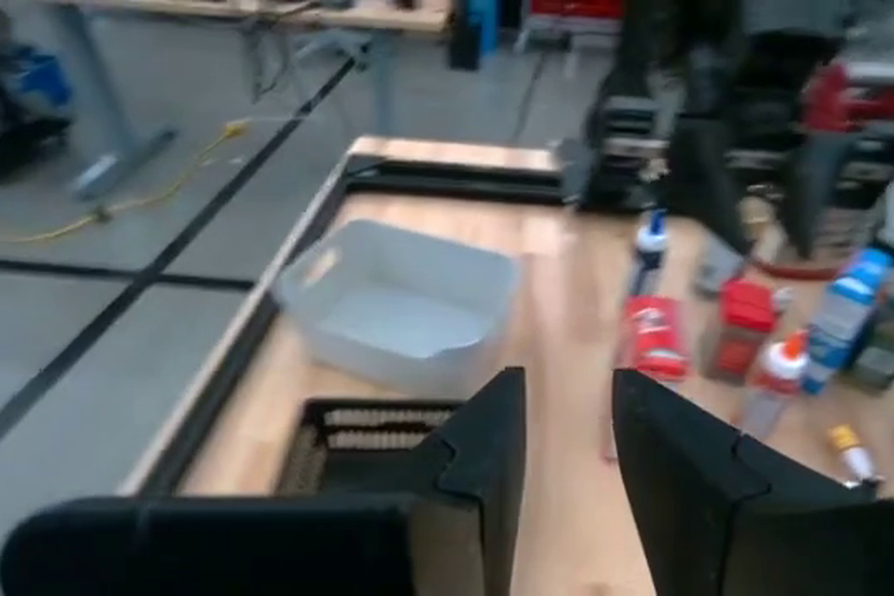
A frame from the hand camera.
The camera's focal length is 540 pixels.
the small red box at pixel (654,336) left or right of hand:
Right
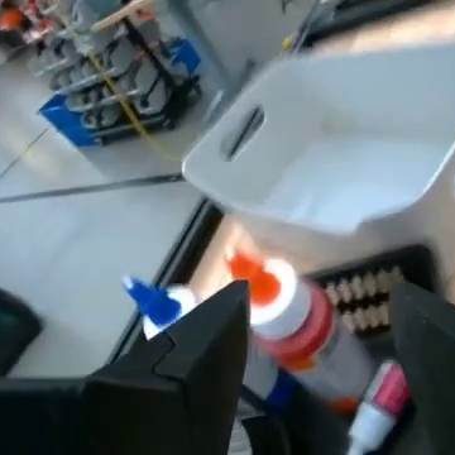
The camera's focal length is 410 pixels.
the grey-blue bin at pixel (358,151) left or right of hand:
Right
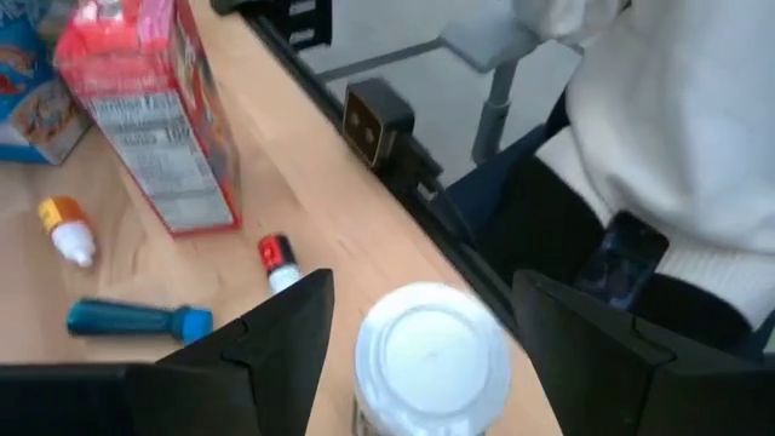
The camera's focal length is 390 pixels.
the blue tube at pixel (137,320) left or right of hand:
Left
